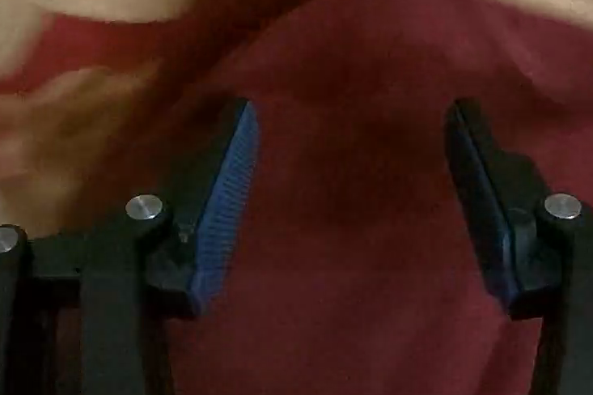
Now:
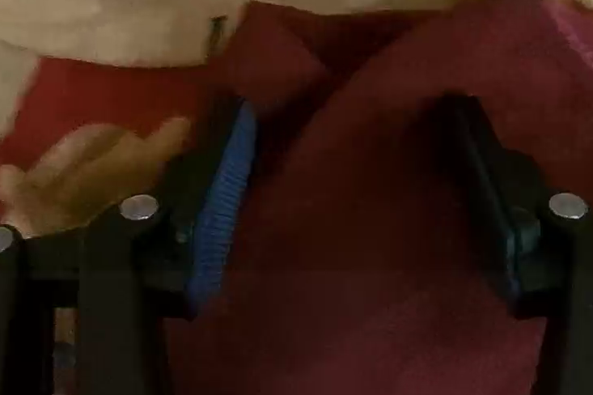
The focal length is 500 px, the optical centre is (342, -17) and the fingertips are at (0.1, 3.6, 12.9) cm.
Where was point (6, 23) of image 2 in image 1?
out of view
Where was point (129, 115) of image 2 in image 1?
[116, 58]
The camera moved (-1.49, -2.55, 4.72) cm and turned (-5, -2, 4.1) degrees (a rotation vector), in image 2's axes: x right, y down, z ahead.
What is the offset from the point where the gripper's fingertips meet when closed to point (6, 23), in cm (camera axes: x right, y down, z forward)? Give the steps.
Same point in image 1: out of view, so can't triangulate
Estimated depth ≈ 18.3 cm
Right of the camera ≈ -14.7 cm
Down from the camera ≈ 1.8 cm
Offset = (right, down, depth) − fingertips = (-14.7, 1.8, 18.3) − (0.1, 3.6, 12.9) = (-14.8, -1.8, 5.4) cm
Between the fingers? no
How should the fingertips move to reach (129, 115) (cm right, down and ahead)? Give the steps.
Same point in image 1: (116, 58)
Lens distortion: large, but it has little effect on this depth
With the camera's turn undone = (116, 58) rotated by (5, 2, -4.1) degrees = (143, 28)
Shift in y = 28 − 115 = -87 px
Pixels from centre = 28 − (-17) = 45 px
Depth = (focal length × move down − pixels from centre × move ahead) / shift = (500 × (-2.55) − 45 × 4.72) / (-87) = (-1275 − 212.4) / (-87) = -1487.4 / (-87) = 17.1 cm
Right of the camera ≈ -8.0 cm
Down from the camera ≈ 5.0 cm
Offset = (right, down, depth) − fingertips = (-8.0, 5.0, 17.1) − (0.1, 3.6, 12.9) = (-8.1, 1.4, 4.2) cm
Between the fingers? no
